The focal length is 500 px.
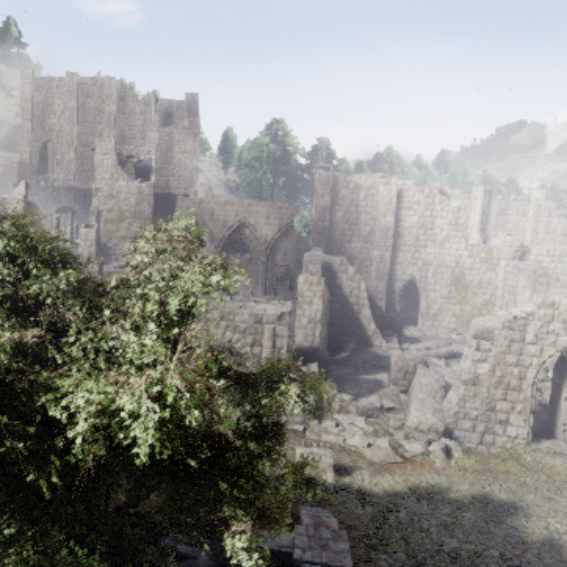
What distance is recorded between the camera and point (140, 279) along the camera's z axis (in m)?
8.67

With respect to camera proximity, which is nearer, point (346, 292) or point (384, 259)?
point (346, 292)

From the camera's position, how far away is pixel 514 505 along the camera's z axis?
17.5 meters

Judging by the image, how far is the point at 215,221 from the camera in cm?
4062

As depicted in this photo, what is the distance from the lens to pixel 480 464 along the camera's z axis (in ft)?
66.1

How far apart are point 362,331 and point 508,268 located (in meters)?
14.4

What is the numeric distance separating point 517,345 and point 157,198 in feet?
142

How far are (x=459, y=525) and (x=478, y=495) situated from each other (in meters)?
2.42

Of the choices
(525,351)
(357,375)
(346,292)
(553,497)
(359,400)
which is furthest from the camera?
(346,292)

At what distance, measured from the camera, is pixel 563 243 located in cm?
4161

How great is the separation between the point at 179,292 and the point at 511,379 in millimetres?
17541

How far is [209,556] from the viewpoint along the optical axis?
41.1ft

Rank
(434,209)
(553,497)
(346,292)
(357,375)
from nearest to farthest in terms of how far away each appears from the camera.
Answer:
(553,497) → (357,375) → (346,292) → (434,209)

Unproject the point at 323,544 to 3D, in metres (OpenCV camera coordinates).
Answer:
(0.85, 6.00, 12.36)

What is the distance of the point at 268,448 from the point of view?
8527 millimetres

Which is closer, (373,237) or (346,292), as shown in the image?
(346,292)

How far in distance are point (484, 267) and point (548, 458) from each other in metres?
21.5

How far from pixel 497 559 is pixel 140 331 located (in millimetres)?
12349

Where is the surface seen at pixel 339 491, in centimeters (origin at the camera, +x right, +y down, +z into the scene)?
(172, 669, 1727)

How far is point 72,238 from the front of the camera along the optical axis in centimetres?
4773

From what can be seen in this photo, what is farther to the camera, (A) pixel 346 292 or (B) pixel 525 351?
(A) pixel 346 292

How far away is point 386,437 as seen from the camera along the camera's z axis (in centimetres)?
2104

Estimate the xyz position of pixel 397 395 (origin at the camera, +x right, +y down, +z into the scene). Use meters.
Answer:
(5.42, 5.36, 25.79)
